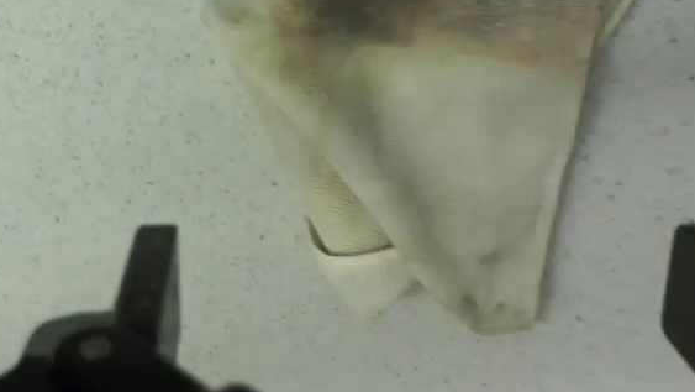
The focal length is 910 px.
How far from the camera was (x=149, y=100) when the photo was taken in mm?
361

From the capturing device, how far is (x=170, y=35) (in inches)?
13.58

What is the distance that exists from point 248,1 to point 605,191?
16.0cm

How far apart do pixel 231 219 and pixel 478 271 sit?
4.16 inches

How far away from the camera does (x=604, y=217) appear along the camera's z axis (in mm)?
382

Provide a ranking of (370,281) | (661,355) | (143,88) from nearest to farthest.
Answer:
(143,88) → (370,281) → (661,355)

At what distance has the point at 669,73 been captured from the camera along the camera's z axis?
13.59 inches

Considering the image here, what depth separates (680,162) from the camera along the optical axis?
1.198 feet

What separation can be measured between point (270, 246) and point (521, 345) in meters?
0.12

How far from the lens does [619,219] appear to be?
0.38 meters

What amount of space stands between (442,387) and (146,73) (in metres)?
0.20

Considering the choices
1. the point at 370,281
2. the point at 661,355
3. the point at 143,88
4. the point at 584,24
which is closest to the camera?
the point at 584,24

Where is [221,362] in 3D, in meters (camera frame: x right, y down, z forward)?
(-0.062, 0.080, 0.440)

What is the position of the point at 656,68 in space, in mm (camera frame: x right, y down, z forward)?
(112, -47, 344)

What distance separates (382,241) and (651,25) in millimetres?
131

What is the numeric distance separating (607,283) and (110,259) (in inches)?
8.55

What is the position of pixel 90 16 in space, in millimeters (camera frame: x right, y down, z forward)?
(-100, -70, 341)

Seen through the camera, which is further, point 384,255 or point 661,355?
point 661,355

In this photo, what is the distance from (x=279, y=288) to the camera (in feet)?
1.35

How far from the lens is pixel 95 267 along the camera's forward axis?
41.2 centimetres

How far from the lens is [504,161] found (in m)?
0.36

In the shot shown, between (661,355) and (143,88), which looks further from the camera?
(661,355)
